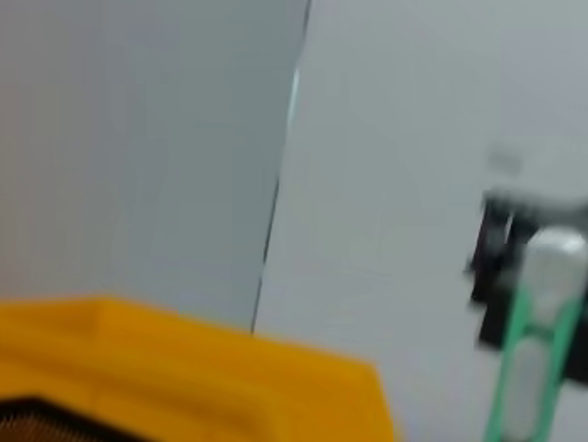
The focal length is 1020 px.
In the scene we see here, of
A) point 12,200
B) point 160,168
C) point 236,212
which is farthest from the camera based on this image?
point 236,212

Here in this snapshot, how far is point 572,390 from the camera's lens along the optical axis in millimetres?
888

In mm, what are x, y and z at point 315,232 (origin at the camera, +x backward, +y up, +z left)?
(-944, -11, -19)

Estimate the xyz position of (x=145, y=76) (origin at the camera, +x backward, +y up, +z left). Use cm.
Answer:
(-73.3, 10.4, 10.7)

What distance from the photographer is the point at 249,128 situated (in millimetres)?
882

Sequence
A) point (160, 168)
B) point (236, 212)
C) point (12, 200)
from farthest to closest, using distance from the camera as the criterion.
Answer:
point (236, 212)
point (160, 168)
point (12, 200)

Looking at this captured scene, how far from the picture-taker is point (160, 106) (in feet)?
2.477

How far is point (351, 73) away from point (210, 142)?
0.586 ft

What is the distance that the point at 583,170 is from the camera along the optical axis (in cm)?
88.9

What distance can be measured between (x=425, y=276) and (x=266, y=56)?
9.52 inches

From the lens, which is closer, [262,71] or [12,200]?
[12,200]

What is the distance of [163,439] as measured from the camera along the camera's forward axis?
0.463 m

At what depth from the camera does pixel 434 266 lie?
0.918 meters

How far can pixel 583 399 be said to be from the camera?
0.885 meters

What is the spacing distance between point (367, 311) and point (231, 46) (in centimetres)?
27.3

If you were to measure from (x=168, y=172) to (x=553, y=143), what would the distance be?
34.2cm

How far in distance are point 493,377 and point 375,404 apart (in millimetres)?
370

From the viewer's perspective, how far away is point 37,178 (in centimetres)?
64.7

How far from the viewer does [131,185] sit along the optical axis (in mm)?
741

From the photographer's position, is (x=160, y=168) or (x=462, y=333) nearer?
(x=160, y=168)

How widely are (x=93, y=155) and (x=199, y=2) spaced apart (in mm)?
161

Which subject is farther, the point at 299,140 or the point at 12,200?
the point at 299,140

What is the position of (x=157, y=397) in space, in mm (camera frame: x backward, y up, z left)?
(-463, -80, 62)
